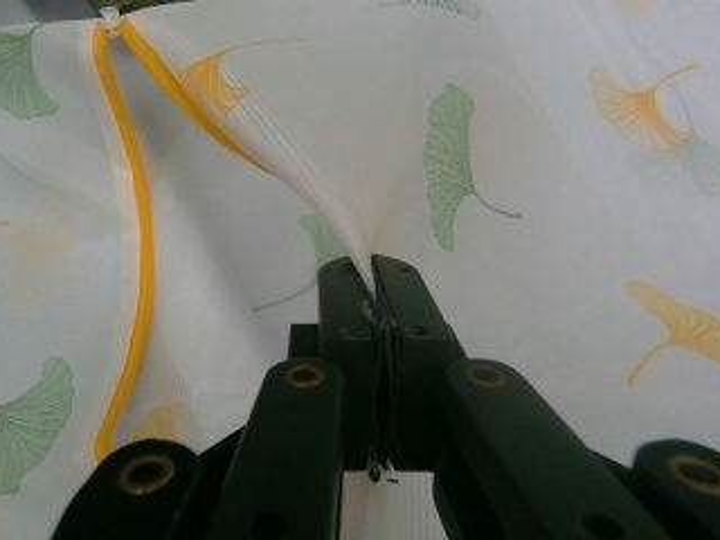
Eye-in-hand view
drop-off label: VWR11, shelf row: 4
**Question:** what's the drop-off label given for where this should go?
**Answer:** the drop-off label is VWR11.

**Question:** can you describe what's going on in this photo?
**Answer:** a dark gripper is pinching a fold of thin white fabric printed with green and yellow ginkgo leaves. the fabric has yellow trim along its edges and seems to hang from a small clip near the top left. the cloth fills most of the view.

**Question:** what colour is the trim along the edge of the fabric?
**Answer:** yellow-orange

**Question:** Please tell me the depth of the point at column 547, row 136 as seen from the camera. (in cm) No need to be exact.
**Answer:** 24

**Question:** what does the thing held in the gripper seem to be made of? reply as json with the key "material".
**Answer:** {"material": "thin fabric"}

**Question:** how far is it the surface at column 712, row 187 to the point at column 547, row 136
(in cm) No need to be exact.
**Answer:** 8

